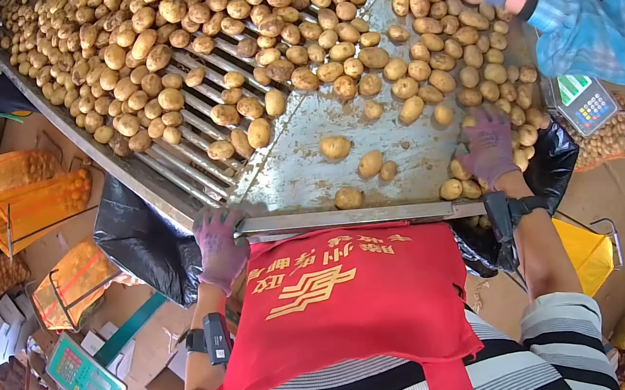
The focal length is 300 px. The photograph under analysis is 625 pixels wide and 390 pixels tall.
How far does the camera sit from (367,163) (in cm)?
51.4

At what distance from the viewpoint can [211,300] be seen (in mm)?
420

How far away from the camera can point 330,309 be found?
24.5cm

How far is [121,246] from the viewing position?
73.0 cm

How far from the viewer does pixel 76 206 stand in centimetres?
134.4

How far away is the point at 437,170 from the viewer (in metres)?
0.54

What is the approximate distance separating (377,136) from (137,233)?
713mm

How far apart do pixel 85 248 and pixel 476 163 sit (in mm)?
1437

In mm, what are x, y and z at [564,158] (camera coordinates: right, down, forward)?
(693, -120, 606)

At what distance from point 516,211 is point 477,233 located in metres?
0.34

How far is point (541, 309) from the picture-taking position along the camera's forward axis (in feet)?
0.73

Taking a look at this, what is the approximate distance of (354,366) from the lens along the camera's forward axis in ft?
0.53

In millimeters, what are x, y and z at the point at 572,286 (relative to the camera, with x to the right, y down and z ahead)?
(319, 108, 250)

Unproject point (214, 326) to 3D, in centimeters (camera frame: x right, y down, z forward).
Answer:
(-13.5, 17.3, 35.6)

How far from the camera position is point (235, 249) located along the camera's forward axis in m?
0.46

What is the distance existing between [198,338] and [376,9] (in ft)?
2.08
